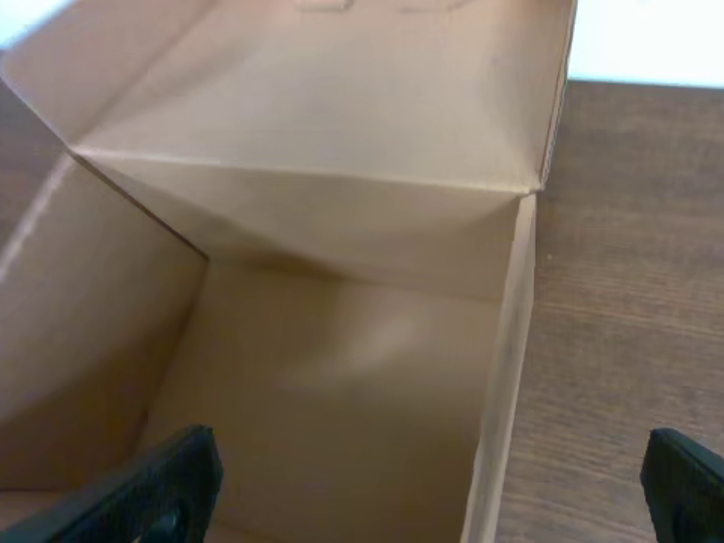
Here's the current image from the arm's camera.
Q: Robot, how far are your fingertips from the box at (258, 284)? I need it in centimetres. Tell me briefly.
A: 20.8 centimetres from the fingertips.
